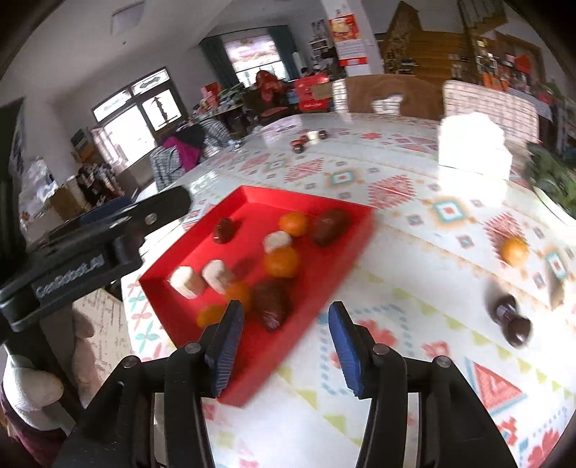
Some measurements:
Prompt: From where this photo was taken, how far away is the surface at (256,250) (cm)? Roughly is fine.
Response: 29 cm

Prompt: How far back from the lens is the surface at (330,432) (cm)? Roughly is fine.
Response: 12 cm

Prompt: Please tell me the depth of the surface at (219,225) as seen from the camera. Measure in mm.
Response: 312 mm

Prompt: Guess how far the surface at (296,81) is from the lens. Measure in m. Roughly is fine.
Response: 2.22 m

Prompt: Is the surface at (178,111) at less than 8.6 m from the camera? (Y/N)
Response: Y

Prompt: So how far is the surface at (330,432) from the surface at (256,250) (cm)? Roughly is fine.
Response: 23 cm

